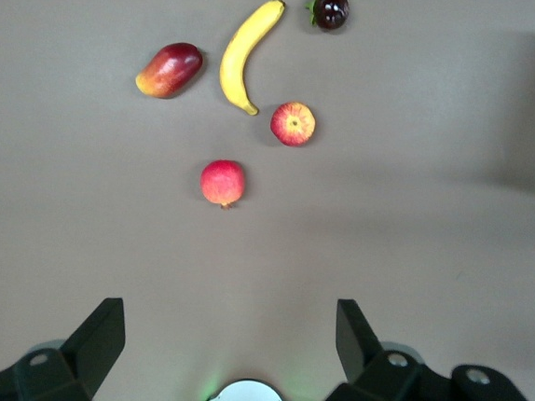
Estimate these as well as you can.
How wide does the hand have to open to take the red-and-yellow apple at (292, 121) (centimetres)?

7.2 centimetres

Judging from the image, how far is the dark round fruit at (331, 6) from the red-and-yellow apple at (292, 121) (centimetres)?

18.8 centimetres

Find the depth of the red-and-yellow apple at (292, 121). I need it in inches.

23.1 inches

